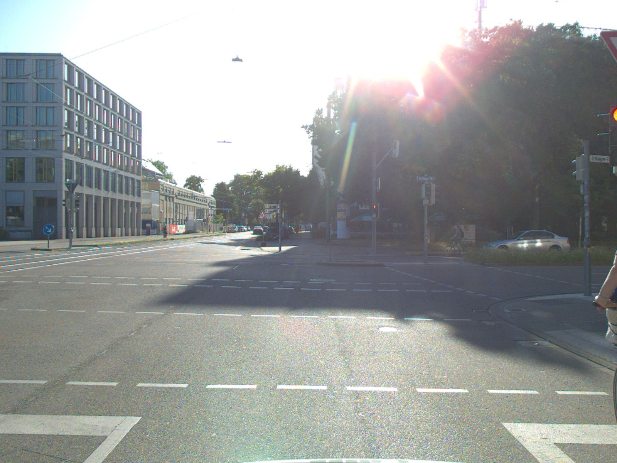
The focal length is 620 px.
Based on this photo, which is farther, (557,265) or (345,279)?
(557,265)

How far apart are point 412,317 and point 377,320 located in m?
0.91

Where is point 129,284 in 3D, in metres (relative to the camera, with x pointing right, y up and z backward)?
(-4.71, -1.32, -16.54)

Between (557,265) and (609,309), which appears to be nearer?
(609,309)

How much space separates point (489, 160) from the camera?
42258 millimetres

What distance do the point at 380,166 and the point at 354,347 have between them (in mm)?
37191

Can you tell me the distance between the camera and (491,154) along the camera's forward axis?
4231 cm

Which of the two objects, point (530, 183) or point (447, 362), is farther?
point (530, 183)

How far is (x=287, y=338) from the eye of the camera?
913cm

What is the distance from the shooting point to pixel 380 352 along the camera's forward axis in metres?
8.10

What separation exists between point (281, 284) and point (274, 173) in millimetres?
62687

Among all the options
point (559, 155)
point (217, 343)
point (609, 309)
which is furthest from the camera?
point (559, 155)

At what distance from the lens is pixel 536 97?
41487 mm

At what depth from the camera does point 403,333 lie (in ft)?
31.9

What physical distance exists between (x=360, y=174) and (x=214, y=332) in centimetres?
4070

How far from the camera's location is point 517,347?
28.3 feet

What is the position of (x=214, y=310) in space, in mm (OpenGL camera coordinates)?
(-1798, -1442, -11993)

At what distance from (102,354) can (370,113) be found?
133 feet

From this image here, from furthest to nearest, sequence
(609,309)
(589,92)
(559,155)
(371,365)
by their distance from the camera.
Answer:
(559,155)
(589,92)
(371,365)
(609,309)

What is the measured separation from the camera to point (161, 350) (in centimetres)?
810

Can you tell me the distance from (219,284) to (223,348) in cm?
895

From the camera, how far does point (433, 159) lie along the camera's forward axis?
42540mm

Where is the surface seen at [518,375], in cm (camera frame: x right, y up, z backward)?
(233, -152, -686)
